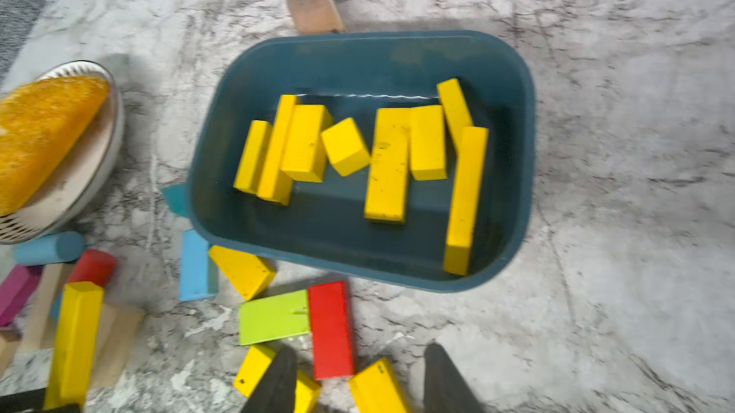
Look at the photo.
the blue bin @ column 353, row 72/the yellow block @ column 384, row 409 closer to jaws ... the yellow block
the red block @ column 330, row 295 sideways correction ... left by 2.4 cm
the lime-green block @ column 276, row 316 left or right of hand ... left
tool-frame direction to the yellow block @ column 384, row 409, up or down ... down
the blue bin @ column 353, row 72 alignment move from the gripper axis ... left by 0.7 cm, then up by 2.9 cm
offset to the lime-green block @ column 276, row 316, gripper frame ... left by 6.7 cm, then down by 12.3 cm, then forward by 12.8 cm
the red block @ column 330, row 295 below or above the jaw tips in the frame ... above
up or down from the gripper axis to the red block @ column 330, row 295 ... down
